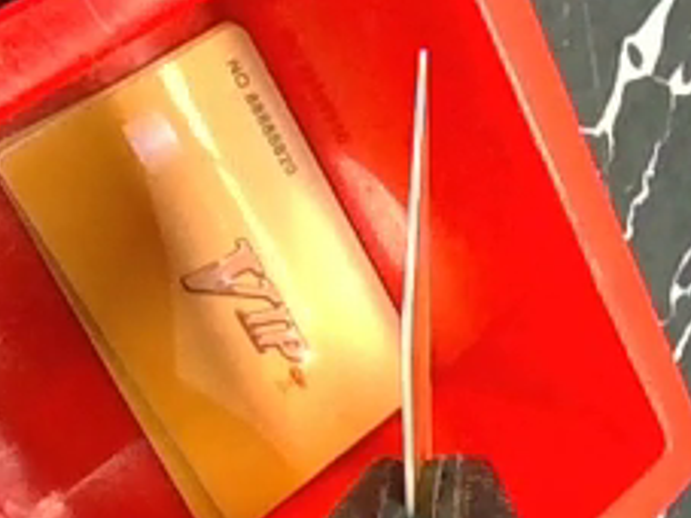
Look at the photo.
Input: The gold credit card located at (181, 208) less wide than 0.9 inches? Yes or no?
Output: no
Input: How long is the gold credit card located at (181, 208) from one end to the other?
Output: 3.3 inches
Input: What's the camera's distance to the gold credit card located at (181, 208)?
Output: 8.7 inches
